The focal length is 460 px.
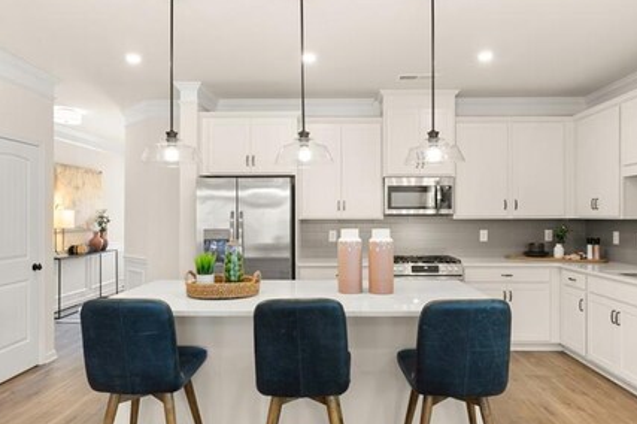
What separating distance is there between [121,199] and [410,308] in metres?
7.42

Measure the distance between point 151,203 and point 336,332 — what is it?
4.13m

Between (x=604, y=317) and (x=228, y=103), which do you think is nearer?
(x=604, y=317)

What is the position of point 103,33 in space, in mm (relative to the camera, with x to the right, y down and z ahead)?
(-1528, -1273, 3328)

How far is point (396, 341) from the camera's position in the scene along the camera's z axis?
2.62 meters

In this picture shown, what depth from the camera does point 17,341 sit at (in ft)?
13.4

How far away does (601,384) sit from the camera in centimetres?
371

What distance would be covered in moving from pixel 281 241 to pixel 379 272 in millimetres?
1944

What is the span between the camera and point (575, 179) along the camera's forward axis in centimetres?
472

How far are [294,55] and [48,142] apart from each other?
251 centimetres

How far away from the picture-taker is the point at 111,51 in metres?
3.70

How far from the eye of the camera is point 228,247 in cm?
267

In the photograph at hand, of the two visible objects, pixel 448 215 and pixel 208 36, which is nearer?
pixel 208 36

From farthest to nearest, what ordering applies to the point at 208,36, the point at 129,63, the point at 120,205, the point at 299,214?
the point at 120,205, the point at 299,214, the point at 129,63, the point at 208,36

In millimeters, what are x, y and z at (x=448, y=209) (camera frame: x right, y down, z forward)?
(1371, -24, 4806)

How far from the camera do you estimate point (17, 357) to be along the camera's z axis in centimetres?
407

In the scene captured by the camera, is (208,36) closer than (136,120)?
Yes

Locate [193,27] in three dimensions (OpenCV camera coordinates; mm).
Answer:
(-864, -1277, 3209)

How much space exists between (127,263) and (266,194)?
258 cm

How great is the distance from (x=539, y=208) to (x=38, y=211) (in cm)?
490

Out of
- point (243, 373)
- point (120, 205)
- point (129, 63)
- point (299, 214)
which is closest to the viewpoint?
point (243, 373)

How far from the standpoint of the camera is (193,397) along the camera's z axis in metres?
2.47

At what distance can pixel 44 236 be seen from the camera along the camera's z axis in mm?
4345
